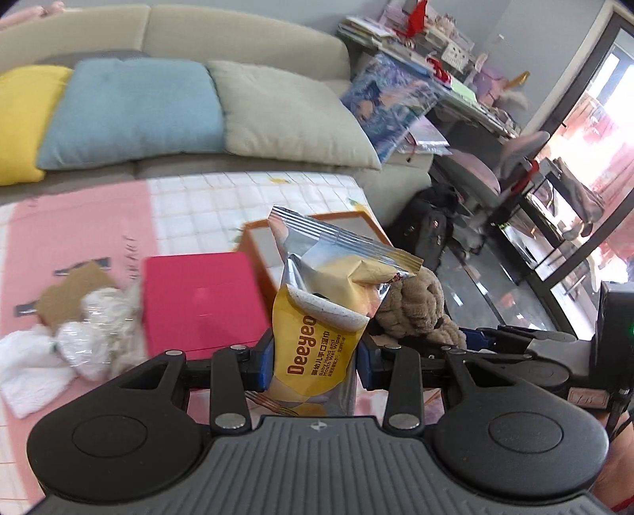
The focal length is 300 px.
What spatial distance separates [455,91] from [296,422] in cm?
149.8

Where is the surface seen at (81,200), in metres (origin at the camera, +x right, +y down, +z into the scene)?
(-0.414, -0.111, 0.389)

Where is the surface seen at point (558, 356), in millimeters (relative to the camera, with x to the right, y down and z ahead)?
(173, 66, 152)

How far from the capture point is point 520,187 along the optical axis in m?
1.30

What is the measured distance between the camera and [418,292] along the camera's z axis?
0.681 feet

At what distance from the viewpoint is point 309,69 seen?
1.16 metres

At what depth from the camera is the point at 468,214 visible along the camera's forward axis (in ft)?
5.64

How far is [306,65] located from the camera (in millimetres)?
1138

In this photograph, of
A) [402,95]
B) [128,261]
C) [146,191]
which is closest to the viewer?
[128,261]

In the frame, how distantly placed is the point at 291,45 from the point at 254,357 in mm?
1370

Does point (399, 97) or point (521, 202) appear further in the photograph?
point (521, 202)

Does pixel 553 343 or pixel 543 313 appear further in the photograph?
pixel 543 313

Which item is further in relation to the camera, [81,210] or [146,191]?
[146,191]

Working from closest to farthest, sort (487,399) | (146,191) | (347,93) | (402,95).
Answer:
(487,399)
(146,191)
(402,95)
(347,93)

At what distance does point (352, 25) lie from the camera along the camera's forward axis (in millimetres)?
1139

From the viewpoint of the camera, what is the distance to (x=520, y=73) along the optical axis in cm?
140.2

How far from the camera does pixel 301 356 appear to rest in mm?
126

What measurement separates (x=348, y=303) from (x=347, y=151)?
66.5cm

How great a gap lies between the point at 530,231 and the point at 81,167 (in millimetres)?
2812

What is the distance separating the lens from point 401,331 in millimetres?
212

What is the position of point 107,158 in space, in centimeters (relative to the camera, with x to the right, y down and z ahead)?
(-40.5, -20.3, 43.9)

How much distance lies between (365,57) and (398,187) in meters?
0.84

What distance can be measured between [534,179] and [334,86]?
1.15m
